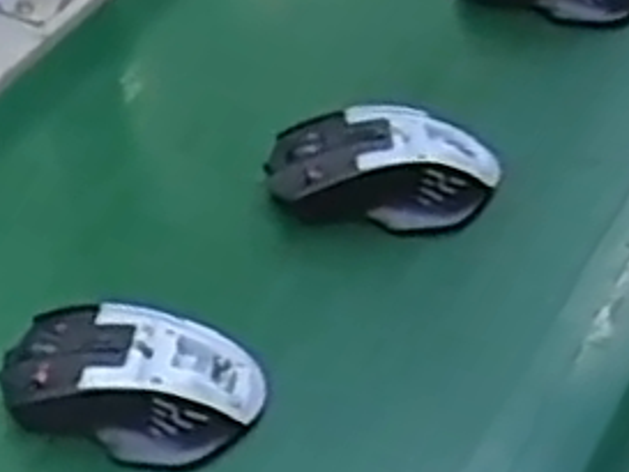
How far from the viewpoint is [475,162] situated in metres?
0.712

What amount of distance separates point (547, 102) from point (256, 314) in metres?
0.304

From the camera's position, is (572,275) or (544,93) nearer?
(572,275)

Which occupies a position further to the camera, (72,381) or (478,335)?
(478,335)

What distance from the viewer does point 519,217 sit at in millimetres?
705

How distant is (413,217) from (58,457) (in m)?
0.219

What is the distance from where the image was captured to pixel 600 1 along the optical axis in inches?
32.14

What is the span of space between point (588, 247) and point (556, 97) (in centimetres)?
19.6

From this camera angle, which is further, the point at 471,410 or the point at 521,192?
the point at 521,192

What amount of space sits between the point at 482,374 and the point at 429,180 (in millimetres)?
106

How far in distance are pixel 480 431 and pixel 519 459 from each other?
22 mm

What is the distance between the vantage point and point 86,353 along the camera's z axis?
23.34 inches

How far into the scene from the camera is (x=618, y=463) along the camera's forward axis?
61.3 centimetres

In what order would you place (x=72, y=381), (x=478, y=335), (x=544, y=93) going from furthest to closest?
(x=544, y=93) > (x=478, y=335) > (x=72, y=381)

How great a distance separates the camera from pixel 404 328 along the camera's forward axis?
653 millimetres

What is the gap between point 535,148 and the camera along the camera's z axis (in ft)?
2.448

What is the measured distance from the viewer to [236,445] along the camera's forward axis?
0.597m

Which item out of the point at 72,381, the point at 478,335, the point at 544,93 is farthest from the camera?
the point at 544,93

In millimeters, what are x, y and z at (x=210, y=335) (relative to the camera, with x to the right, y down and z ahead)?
(-47, 45, 615)

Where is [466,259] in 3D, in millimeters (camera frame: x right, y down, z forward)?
(75, 11, 686)

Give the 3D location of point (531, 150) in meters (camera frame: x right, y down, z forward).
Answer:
(0.115, -0.046, 0.739)

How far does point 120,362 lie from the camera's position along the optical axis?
584 millimetres

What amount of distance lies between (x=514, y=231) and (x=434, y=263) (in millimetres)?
48
